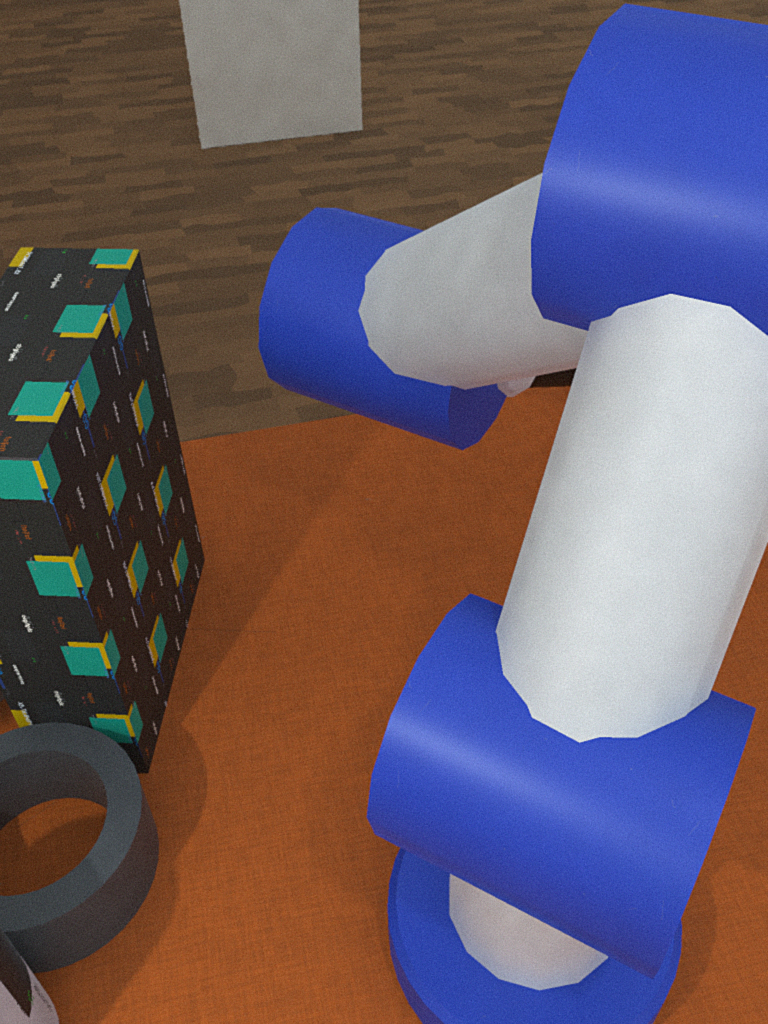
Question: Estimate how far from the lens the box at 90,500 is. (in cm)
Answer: 43.7 centimetres

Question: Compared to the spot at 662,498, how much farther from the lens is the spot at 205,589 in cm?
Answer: 33.5 centimetres

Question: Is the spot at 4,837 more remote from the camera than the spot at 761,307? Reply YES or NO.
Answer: YES

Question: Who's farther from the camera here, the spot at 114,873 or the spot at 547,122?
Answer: the spot at 547,122

